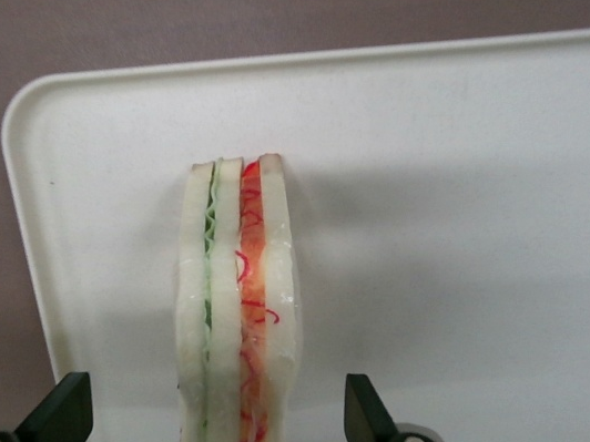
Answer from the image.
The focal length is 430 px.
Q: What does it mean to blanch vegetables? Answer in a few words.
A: Boil briefly, then chill quickly
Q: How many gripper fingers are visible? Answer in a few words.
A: Two fingers
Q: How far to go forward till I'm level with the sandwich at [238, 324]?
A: The sandwich at [238, 324] lies ahead of the gripper tips, along the gripper axis, by 0.8 centimetres.
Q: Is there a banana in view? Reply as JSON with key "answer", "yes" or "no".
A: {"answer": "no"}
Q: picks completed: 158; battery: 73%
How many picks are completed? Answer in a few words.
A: 158 picks
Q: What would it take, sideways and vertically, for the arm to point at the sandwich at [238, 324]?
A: The in-plane displacement between the gripper axis and the sandwich at [238, 324] amounts to 0.6 centimetres right and 1.9 centimetres up.
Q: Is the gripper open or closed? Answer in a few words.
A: It is open
